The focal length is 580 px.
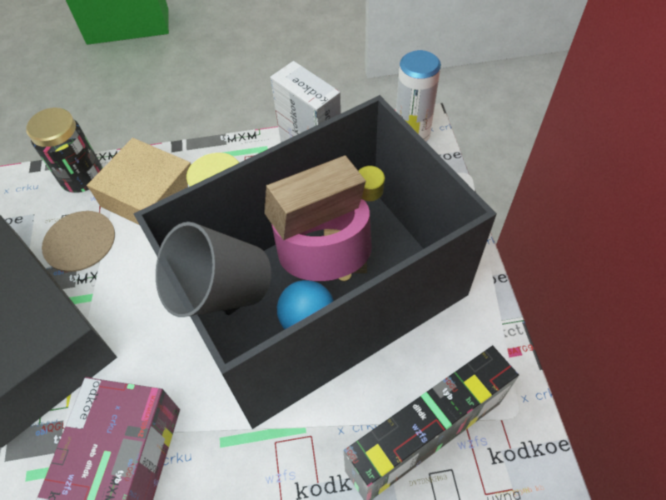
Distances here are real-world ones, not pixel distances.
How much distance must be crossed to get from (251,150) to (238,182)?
0.783 ft

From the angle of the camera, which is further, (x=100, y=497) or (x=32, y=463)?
(x=32, y=463)

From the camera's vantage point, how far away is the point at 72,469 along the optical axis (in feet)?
1.789

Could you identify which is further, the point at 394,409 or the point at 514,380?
the point at 394,409

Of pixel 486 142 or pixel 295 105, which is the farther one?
pixel 486 142

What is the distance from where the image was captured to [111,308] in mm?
716

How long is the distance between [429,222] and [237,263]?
26.3cm

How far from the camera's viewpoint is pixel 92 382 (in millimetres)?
590

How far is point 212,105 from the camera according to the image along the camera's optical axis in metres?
1.923

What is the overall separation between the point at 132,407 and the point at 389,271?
0.945 ft

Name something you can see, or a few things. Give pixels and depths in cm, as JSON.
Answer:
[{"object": "block", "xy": [314, 197], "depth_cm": 57.8}, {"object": "box", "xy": [138, 179], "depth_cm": 76.2}, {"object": "jar", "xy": [63, 148], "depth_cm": 74.3}]

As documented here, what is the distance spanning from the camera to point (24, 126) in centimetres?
190.0

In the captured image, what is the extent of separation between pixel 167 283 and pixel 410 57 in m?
0.427

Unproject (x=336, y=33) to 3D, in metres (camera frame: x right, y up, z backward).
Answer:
(0.014, 0.782, -2.098)

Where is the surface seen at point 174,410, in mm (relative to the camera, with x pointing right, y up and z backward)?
(-171, -173, -626)

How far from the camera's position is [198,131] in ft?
6.109

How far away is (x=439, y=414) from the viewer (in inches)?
21.27

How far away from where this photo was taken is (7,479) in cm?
61.4
